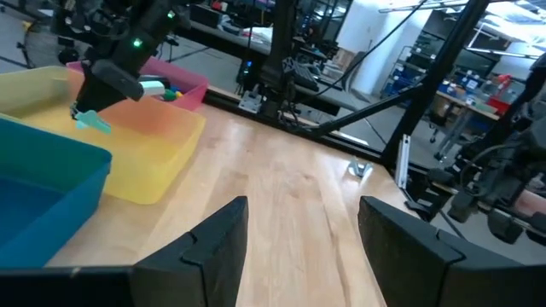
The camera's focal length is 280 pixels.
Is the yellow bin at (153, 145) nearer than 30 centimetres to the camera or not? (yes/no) No
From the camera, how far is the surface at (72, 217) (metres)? 0.250 metres
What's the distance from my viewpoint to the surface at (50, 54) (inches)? 88.2 inches
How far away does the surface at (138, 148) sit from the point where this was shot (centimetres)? 43.7 centimetres
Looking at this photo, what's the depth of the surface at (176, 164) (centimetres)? 37.0 centimetres
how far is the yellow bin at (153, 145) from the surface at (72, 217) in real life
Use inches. 8.8 inches
